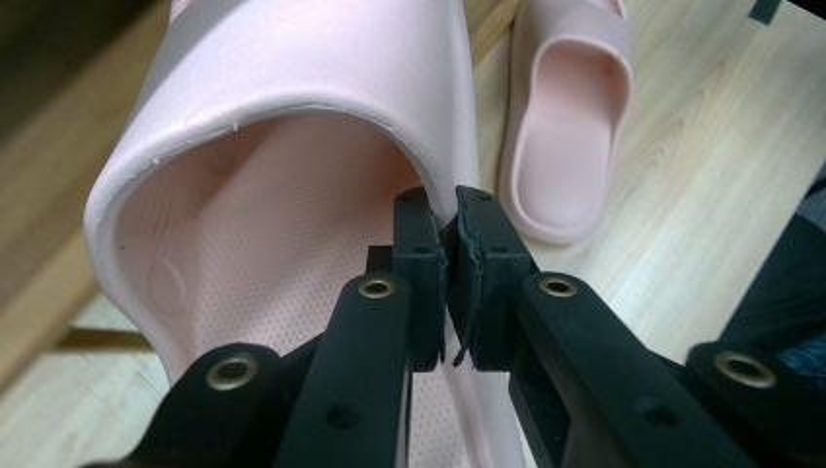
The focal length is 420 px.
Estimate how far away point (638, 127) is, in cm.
38.6
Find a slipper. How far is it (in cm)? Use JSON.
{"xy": [571, 43], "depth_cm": 32.8}
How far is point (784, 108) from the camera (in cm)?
38.8
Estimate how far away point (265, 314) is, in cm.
16.7
